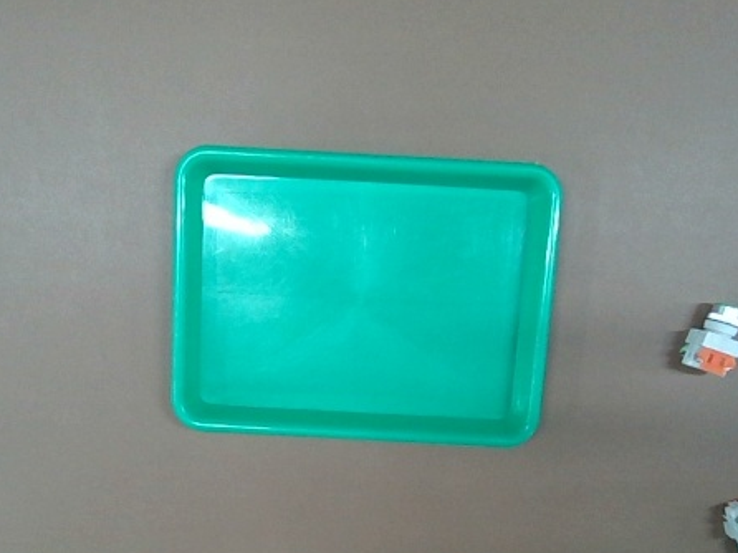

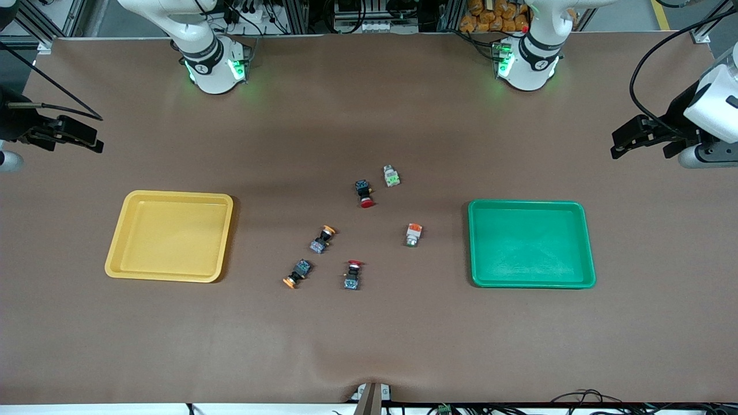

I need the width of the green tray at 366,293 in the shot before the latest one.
Roughly 13.4 inches
